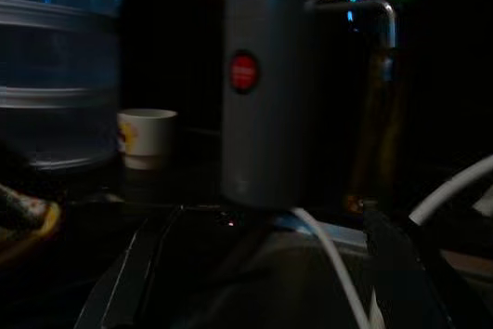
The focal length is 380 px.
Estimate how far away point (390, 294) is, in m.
0.088
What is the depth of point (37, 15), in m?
0.469
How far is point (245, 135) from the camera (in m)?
0.434
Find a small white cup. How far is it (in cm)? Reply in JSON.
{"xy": [146, 129], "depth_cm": 54.1}
